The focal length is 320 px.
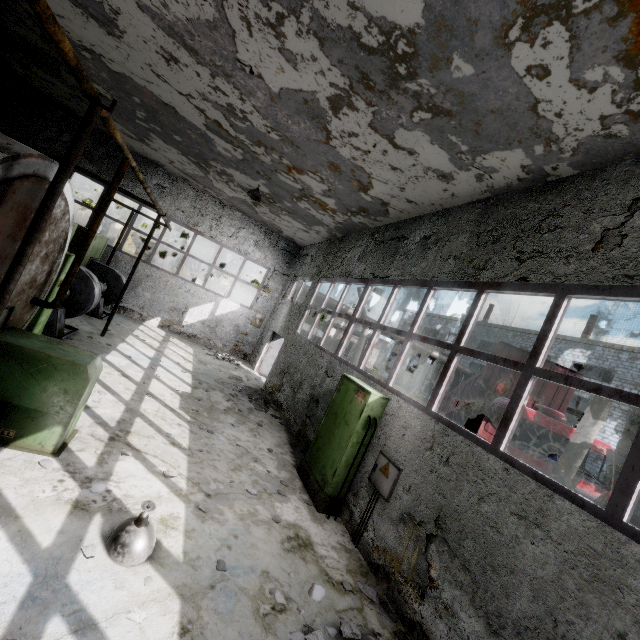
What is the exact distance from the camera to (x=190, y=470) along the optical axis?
18.2 feet

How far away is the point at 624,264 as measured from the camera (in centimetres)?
379

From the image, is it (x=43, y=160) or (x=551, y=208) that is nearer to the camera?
(x=43, y=160)

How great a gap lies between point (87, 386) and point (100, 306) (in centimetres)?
950

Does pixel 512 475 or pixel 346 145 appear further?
pixel 346 145

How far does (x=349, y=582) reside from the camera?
465 cm

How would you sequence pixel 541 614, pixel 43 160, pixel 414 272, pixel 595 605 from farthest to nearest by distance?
1. pixel 414 272
2. pixel 43 160
3. pixel 541 614
4. pixel 595 605

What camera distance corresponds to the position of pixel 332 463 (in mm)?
6324

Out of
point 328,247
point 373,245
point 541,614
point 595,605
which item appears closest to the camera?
point 595,605

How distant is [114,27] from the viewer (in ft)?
20.8

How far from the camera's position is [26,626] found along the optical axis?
2.57 meters

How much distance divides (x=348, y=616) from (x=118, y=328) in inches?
474

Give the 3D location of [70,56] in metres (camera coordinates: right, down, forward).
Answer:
(-2.29, -2.41, 2.93)

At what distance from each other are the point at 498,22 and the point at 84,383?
6.71m

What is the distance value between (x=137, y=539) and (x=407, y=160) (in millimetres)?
7249

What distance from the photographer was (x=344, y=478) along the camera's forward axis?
621cm

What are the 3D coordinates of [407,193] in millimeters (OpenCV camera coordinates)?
(2044, -2956, 7477)

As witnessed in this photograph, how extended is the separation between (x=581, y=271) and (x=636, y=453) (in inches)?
88.2

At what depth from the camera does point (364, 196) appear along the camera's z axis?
28.1 feet

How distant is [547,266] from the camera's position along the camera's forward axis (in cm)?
462

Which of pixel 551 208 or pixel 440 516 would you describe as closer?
pixel 440 516

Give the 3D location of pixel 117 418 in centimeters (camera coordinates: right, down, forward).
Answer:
(-388, 189, 614)

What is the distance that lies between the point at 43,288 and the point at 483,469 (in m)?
7.54
